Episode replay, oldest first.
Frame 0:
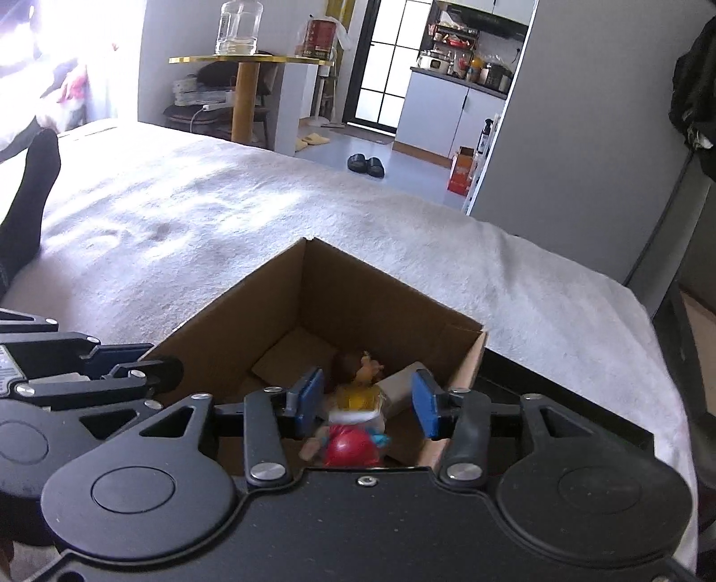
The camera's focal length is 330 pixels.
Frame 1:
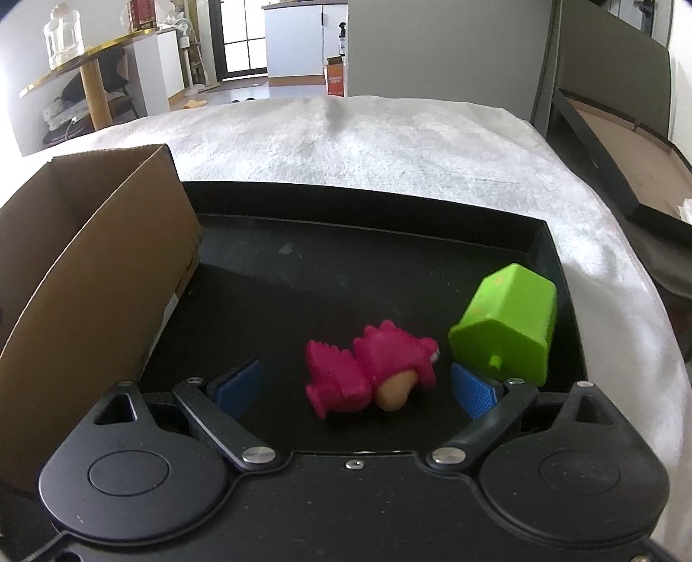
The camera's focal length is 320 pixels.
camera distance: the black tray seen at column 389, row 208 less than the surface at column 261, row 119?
Yes.
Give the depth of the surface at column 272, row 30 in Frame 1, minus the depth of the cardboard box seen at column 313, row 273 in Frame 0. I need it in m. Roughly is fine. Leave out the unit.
1.62
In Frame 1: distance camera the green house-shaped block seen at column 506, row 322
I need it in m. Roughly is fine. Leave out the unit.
0.13
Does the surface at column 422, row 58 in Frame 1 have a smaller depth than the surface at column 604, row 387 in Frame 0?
No.
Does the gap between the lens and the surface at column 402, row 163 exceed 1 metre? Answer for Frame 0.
Yes.
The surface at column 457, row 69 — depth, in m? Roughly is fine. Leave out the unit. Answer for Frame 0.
2.13
